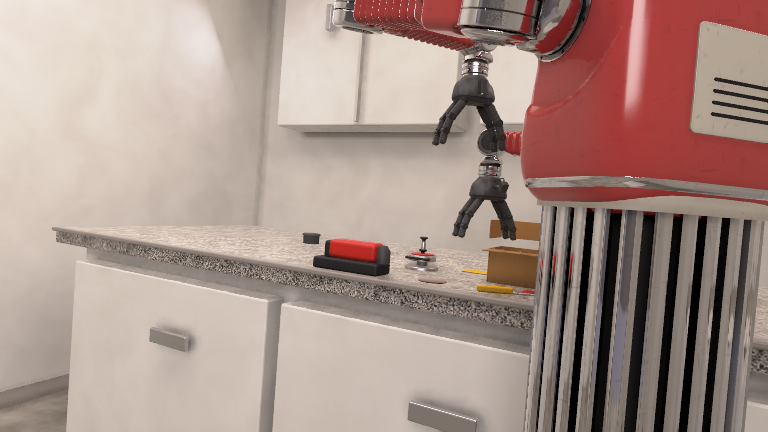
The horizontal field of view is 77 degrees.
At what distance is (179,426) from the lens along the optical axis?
1.680 m

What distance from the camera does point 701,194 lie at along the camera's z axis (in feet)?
1.873

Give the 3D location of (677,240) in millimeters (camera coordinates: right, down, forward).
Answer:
(352, 29, 585)

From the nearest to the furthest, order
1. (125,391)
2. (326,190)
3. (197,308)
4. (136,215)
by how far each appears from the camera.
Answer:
(197,308) < (125,391) < (136,215) < (326,190)

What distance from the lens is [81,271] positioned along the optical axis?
6.408 feet

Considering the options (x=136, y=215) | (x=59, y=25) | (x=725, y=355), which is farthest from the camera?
(x=136, y=215)

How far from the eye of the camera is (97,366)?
189.8 cm

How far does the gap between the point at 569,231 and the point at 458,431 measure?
0.721 m

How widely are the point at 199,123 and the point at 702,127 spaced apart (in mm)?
3173

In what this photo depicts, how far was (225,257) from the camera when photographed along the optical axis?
1569 millimetres

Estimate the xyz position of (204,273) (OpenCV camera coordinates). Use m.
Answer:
(-0.644, 0.206, 1.750)

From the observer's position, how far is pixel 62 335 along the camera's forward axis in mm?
2577

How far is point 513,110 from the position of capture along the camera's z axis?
2634 millimetres

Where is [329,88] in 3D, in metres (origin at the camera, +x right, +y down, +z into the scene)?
(-0.357, -0.834, 3.194)

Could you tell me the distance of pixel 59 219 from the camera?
251.6 centimetres

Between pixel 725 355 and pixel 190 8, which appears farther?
pixel 190 8

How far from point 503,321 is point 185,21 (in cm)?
287.4

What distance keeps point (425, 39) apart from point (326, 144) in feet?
8.308

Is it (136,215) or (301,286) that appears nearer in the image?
(301,286)

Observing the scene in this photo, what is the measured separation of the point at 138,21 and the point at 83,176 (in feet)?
3.119

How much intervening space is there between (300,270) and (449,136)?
1894mm

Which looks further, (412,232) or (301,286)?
(412,232)

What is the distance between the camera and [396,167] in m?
3.250
